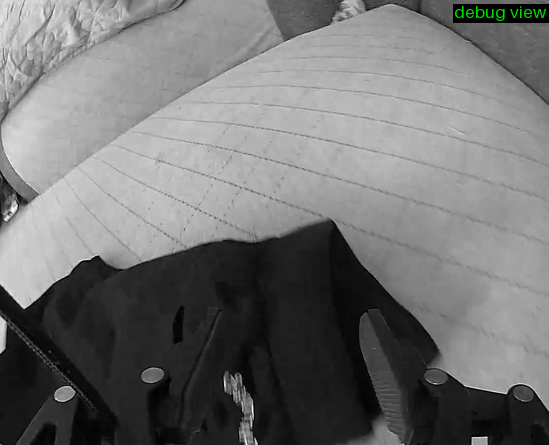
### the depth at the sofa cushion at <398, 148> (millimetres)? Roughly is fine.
From where the picture was taken, the sofa cushion at <398, 148> is about 218 millimeters away.

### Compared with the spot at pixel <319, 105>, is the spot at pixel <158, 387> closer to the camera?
Yes

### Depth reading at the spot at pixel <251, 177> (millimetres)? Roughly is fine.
Measured from the camera, the spot at pixel <251, 177> is 264 millimeters away.

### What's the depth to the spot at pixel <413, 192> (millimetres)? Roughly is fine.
Measured from the camera, the spot at pixel <413, 192> is 193 millimeters away.

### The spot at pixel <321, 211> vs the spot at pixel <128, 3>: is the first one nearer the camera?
Yes

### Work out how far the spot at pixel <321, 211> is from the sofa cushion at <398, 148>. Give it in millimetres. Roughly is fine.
Measured in 3D, the distance from the spot at pixel <321, 211> to the sofa cushion at <398, 148> is 78 millimeters.

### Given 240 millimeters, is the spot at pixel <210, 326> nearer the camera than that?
Yes

